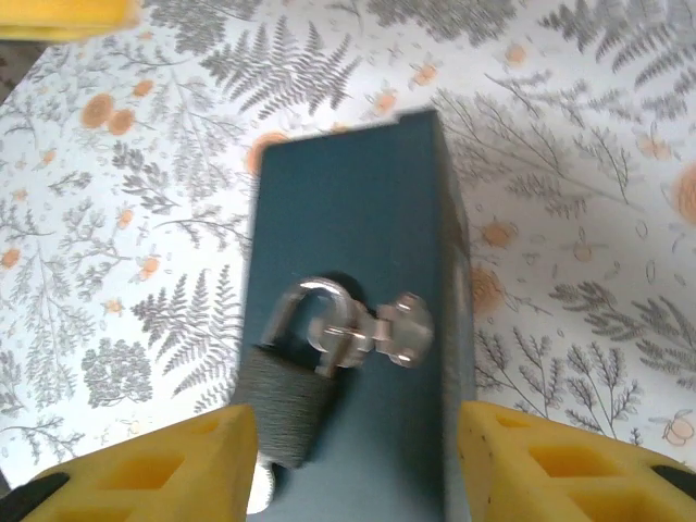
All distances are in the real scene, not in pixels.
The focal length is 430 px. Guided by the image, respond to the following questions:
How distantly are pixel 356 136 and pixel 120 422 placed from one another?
0.277 meters

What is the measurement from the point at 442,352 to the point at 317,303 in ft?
0.146

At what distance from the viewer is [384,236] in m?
0.145

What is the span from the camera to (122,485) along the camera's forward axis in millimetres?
67

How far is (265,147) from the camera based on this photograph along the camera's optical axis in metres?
0.178

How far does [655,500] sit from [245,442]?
69 millimetres

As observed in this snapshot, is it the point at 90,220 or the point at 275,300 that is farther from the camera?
the point at 90,220

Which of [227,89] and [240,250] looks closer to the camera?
[240,250]

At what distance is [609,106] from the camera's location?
0.867ft

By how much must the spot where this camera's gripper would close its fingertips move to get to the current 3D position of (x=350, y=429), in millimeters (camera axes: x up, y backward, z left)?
(-16, -36, 1)

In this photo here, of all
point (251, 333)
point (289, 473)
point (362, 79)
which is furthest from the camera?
point (362, 79)

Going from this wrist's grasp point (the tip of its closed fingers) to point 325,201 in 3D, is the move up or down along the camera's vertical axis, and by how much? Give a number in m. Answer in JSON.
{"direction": "up", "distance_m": 0.057}

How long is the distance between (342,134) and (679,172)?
8.10 inches

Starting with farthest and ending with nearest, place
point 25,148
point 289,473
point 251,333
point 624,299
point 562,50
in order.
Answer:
point 25,148
point 562,50
point 624,299
point 251,333
point 289,473

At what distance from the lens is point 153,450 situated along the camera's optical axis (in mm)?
71

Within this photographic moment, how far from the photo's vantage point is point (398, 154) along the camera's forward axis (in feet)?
0.503

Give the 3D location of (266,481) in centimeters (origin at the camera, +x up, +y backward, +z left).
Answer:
(-6.8, -13.0, 2.6)

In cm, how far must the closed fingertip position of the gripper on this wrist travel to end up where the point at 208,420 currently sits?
3.1

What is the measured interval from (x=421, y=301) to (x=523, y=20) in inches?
10.58

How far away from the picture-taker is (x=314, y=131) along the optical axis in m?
0.328

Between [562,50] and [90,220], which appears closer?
[562,50]

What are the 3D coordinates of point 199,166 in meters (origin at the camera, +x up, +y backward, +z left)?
(0.078, -0.354, 0.127)

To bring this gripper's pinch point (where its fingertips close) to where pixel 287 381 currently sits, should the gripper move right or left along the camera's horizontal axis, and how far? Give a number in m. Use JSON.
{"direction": "left", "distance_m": 0.021}

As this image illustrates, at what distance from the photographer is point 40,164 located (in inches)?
16.58

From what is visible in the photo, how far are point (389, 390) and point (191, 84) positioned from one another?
0.364 meters

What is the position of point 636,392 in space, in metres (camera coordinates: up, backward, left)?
(-0.068, -0.217, -0.148)

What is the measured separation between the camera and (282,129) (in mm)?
339
